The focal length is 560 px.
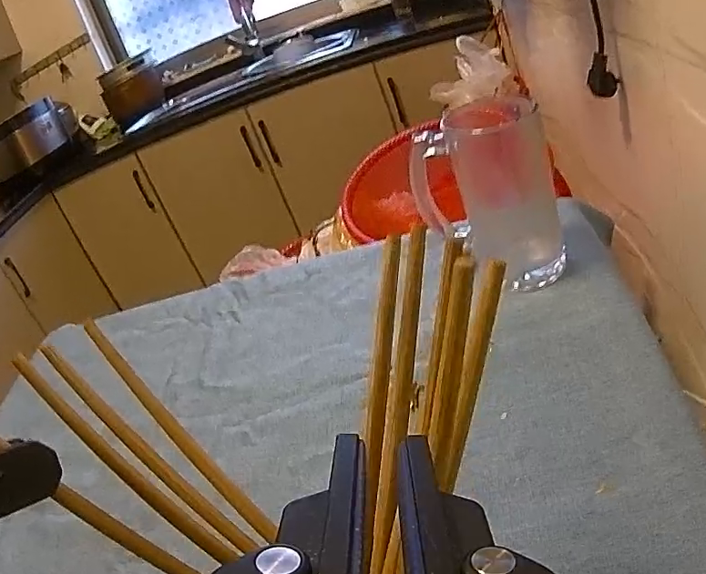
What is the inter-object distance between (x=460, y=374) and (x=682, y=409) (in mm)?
253

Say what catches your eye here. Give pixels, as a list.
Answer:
- upright chopsticks [438, 351]

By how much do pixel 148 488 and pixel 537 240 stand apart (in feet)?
1.196

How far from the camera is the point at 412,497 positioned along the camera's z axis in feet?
0.323

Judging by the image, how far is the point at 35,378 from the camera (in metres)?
0.173

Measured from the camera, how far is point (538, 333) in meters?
0.412

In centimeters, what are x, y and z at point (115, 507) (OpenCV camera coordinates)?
(-19.4, 17.6, 39.9)

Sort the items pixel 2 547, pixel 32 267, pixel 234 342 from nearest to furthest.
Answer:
1. pixel 2 547
2. pixel 234 342
3. pixel 32 267

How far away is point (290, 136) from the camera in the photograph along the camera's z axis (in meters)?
1.503

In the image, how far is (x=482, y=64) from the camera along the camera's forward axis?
1.136 m

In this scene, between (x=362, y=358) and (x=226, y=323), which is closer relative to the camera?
(x=362, y=358)

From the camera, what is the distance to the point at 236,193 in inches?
63.37

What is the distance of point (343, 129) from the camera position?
1.488 meters

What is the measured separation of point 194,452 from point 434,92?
120.6cm

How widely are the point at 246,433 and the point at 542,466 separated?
22.9cm

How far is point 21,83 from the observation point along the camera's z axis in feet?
6.329

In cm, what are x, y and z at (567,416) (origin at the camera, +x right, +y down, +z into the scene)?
(14.0, 8.4, 33.9)

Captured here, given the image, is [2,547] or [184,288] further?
[184,288]
